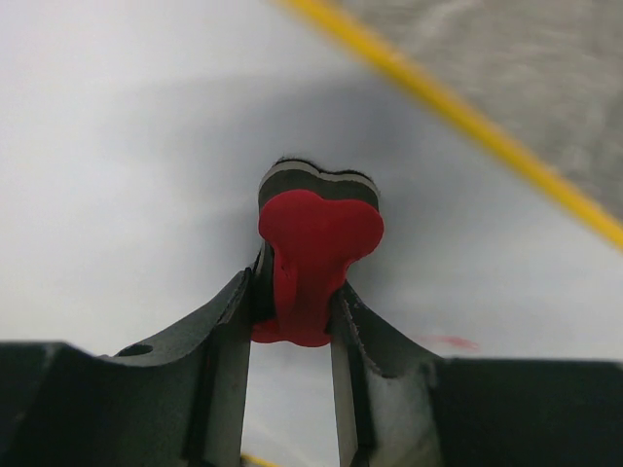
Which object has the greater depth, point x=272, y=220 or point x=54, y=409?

Point x=272, y=220.

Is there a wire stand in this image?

No.

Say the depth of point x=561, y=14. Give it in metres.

0.34 metres.

